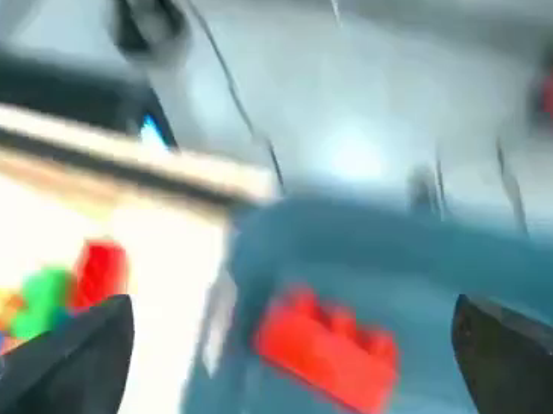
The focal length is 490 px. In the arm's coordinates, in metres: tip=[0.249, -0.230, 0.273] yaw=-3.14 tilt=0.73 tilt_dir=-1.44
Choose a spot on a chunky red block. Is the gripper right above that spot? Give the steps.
Chunky red block: pixel (335, 354)
Spot straight below the gripper: (312, 388)
Gap right in the image ≈ 0.017 m
Gap up in the image ≈ 0.023 m
Image right, in the arm's axes = (cos(yaw), sin(yaw)) = (cos(-3.14), sin(-3.14)) = (-1.000, -0.002)
Image up, in the arm's axes = (-sin(yaw), cos(yaw)) = (0.002, -1.000)
Move = gap right × image right + gap up × image up = 0.017 × (-1.000, -0.002) + 0.023 × (0.002, -1.000) = (-0.017, -0.023) m
New position = tip + move = (0.249, -0.230) + (-0.017, -0.023) = (0.232, -0.253) m
Distance to move = √((-0.017)² + (-0.023)²) = 0.029 m
Lined up (within 0.02 m)? 0.029 ≥ 0.02, so no
